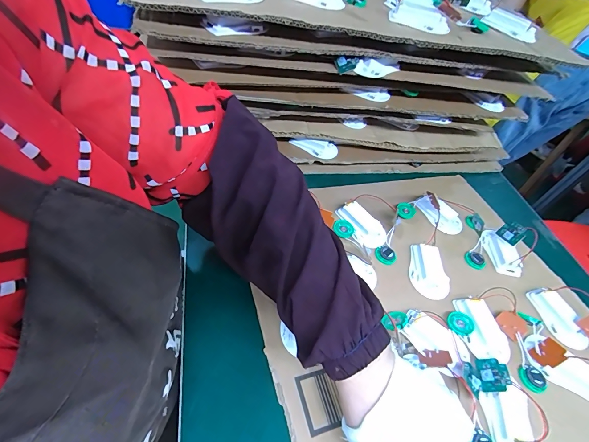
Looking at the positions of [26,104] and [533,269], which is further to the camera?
[533,269]

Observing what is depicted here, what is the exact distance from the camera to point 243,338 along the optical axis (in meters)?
0.32

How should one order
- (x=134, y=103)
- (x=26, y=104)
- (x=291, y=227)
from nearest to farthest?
(x=26, y=104) < (x=134, y=103) < (x=291, y=227)

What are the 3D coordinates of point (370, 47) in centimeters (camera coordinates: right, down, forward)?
(9.3, -21.1, 37.3)

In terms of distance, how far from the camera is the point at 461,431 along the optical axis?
0.747 feet

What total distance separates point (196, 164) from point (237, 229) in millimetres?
61

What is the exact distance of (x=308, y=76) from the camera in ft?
1.31

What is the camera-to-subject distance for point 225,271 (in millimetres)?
366

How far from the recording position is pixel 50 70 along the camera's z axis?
0.538ft

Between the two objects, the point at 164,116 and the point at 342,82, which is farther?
the point at 342,82

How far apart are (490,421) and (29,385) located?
0.37m

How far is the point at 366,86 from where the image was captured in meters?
0.43

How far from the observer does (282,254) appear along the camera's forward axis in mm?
237

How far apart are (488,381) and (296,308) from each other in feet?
0.77

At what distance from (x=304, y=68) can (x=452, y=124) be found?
0.28m

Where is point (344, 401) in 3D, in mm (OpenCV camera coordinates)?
(37, 135, 229)

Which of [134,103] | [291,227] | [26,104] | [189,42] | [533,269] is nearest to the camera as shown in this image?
[26,104]

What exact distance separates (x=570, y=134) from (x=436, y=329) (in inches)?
53.15

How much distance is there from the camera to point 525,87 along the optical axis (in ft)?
1.54

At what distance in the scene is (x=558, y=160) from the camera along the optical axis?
129.0 cm

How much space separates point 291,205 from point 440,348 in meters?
0.23

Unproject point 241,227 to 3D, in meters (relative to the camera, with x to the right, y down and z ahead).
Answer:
(-0.044, 0.006, 0.253)

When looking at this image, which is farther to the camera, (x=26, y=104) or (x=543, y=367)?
(x=543, y=367)
